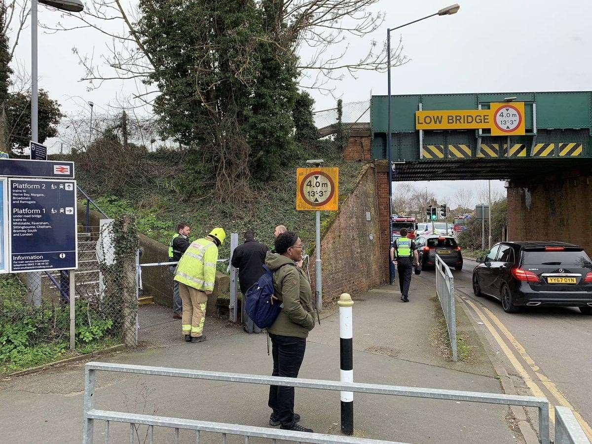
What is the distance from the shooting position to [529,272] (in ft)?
30.8

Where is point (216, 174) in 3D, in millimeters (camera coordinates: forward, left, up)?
(13586, 2501, 1479)

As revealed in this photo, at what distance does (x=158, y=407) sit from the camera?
452cm

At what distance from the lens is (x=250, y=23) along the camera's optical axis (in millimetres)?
12562

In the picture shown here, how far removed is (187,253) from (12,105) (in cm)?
1666

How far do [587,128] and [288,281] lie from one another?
1758 centimetres

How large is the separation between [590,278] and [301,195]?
6370mm

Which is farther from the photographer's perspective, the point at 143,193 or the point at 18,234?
the point at 143,193

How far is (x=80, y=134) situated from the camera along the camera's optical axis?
16.3m

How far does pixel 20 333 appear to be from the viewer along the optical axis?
6.08 meters

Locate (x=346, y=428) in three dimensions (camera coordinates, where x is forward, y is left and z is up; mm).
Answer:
(3920, -458, -1870)

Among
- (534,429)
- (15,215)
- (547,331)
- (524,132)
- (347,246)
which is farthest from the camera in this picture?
(524,132)

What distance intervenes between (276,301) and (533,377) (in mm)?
4083

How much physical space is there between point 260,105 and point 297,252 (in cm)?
1013

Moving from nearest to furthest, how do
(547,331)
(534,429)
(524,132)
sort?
(534,429) → (547,331) → (524,132)

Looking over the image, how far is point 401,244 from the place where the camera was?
1141 centimetres

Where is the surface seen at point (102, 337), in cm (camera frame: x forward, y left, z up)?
(659, 295, -175)

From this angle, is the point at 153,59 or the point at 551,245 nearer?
the point at 551,245

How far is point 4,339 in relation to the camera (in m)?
5.93

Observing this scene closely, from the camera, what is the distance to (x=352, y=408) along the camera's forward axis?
3943 millimetres

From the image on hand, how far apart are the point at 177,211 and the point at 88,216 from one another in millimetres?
2582

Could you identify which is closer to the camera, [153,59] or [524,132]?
[153,59]

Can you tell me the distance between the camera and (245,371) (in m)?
5.68
